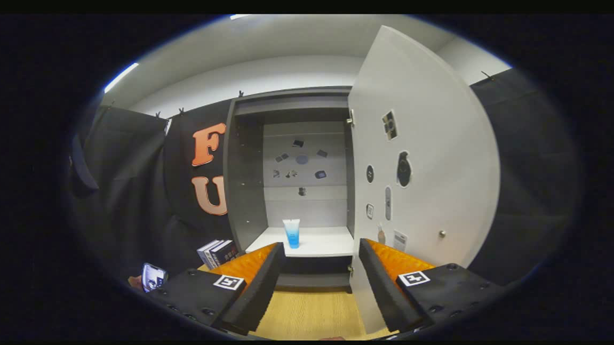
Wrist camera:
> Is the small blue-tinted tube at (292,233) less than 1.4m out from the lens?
Yes.
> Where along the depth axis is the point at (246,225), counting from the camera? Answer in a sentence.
The photo places the point at (246,225) at a depth of 0.589m.
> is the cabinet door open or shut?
wide open
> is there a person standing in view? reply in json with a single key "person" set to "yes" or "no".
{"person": "no"}
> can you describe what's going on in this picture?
a gripper with dark jaws and orange parts is facing a grey cabinet that has a blue and white item on its white shelf. stickers or pictures are stuck on the back panel and the door. dark curtains hang on both sides, with big orange letters on the left one.
